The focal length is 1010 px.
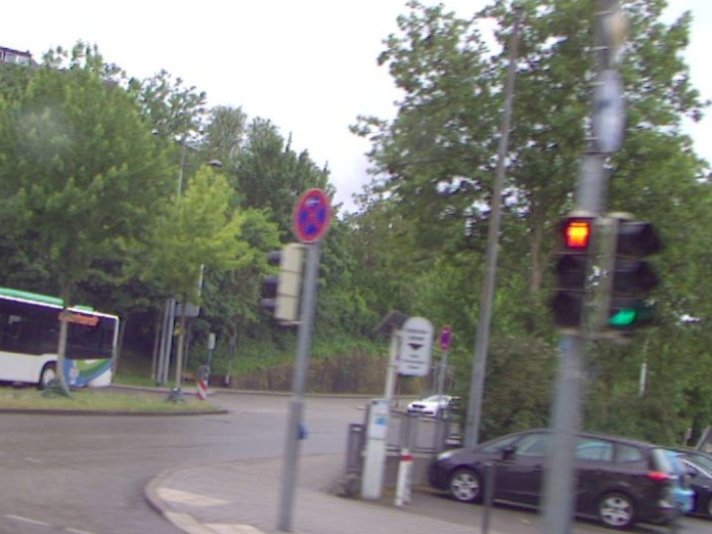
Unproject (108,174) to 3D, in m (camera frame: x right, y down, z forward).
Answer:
(-6.50, -2.36, 26.31)

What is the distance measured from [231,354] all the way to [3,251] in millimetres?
27791

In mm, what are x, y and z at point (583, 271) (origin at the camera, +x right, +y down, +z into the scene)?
(1635, 55, 7849)

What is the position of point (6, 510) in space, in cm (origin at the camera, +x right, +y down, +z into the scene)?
(-368, 246, 1009)

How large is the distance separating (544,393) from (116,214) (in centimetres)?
1125

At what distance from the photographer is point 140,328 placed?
222 ft

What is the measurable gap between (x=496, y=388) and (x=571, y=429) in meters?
16.5

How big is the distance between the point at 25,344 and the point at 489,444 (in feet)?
53.7

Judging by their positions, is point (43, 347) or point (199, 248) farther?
point (43, 347)

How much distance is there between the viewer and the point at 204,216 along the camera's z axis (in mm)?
30614

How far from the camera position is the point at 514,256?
94.3ft

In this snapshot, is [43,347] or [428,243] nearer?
[428,243]

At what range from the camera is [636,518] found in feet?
61.0

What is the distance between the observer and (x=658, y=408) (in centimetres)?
3941

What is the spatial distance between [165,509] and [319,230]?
11.7ft

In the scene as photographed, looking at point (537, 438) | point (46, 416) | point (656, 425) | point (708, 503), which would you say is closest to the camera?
point (537, 438)

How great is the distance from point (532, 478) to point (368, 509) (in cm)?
544

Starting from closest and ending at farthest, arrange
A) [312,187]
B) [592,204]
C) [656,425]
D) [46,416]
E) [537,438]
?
[592,204] → [312,187] → [537,438] → [46,416] → [656,425]

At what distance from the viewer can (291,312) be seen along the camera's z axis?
454 inches

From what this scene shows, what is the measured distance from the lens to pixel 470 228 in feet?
90.8

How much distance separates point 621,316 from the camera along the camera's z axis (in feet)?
25.3

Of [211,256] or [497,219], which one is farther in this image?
[211,256]

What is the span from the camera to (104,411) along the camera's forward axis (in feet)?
82.2
